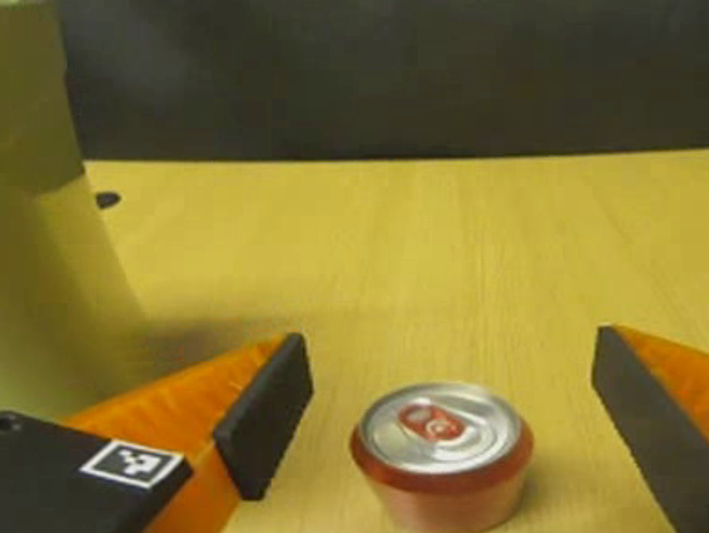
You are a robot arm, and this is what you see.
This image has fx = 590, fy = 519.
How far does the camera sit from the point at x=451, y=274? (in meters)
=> In this image, the depth of the point at x=451, y=274 is roughly 0.49 meters.
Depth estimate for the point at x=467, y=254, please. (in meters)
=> The camera is separated from the point at x=467, y=254 by 0.51 meters.
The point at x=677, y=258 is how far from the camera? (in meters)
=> The camera sees the point at x=677, y=258 at a depth of 0.47 meters.
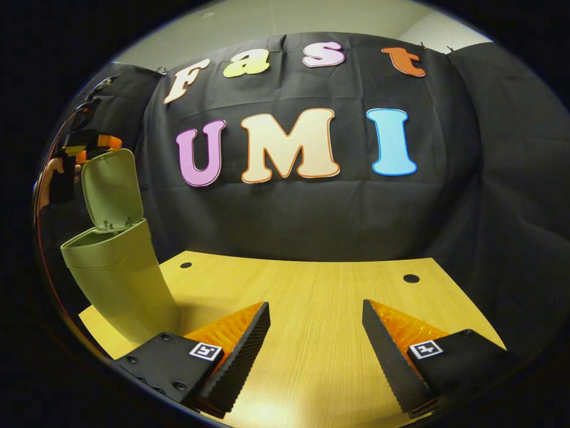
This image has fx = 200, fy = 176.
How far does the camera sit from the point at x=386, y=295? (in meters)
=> In this image, the depth of the point at x=386, y=295 is roughly 0.39 meters.
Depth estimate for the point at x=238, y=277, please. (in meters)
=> The camera is separated from the point at x=238, y=277 by 0.57 meters.
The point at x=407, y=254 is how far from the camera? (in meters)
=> The camera sees the point at x=407, y=254 at a depth of 0.60 meters.
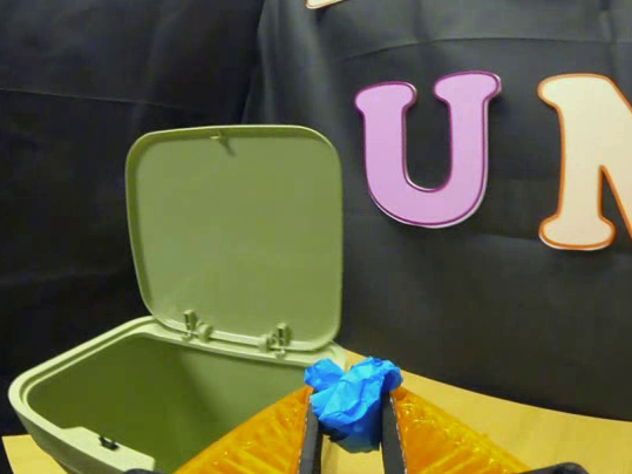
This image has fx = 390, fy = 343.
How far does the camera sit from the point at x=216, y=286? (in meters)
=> In this image, the depth of the point at x=216, y=286 is roughly 0.31 meters.
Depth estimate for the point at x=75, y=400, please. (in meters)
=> The camera is separated from the point at x=75, y=400 by 0.23 meters.
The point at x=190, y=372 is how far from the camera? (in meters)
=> The camera sees the point at x=190, y=372 at a depth of 0.33 meters.
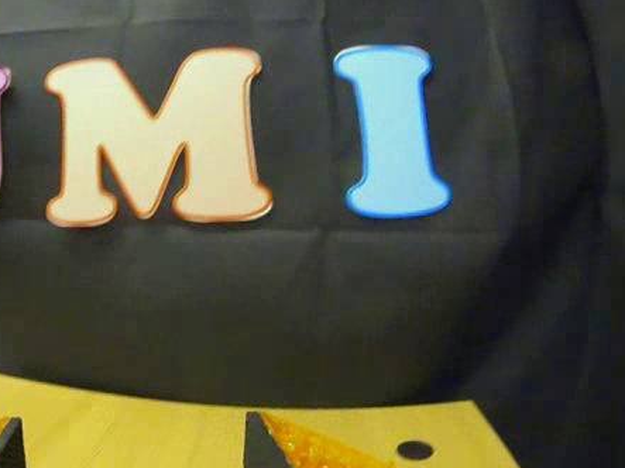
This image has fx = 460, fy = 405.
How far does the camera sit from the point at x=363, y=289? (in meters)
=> In this image, the depth of the point at x=363, y=289 is roughly 0.67 meters.
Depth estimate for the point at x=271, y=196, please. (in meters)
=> The camera is separated from the point at x=271, y=196 by 0.66 meters.
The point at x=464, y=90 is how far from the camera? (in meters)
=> The camera sees the point at x=464, y=90 at a depth of 0.67 meters.
